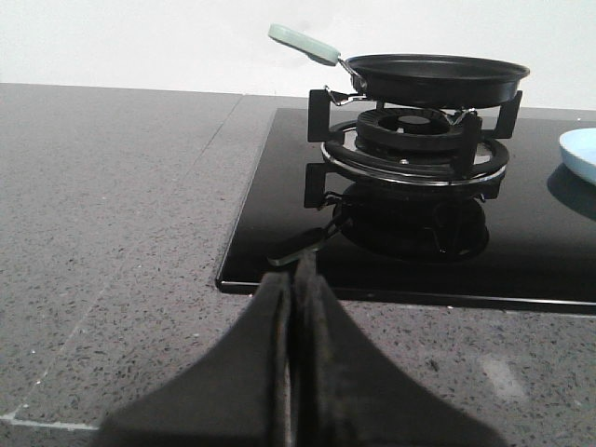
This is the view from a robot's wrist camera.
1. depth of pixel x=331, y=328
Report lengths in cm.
About 8.9 cm
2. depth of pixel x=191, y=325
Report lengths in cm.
About 22.5 cm
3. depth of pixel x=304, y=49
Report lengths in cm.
About 38.2 cm
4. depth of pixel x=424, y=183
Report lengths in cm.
About 38.0 cm
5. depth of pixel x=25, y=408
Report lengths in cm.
About 17.9 cm
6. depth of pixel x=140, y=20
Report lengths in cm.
About 67.7 cm
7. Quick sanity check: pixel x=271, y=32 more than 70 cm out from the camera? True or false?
False
